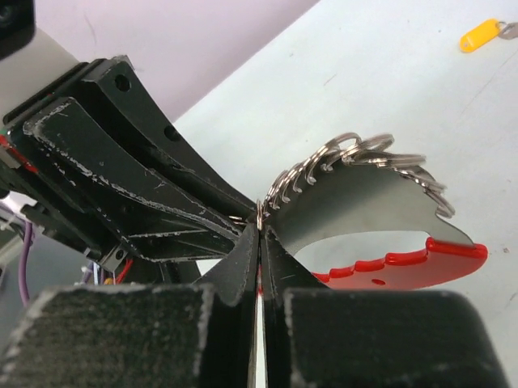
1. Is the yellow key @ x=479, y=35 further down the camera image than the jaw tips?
no
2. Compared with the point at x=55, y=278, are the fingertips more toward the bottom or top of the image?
top
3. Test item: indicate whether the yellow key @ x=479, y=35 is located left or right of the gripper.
right
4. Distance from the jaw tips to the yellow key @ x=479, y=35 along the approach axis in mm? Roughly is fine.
302
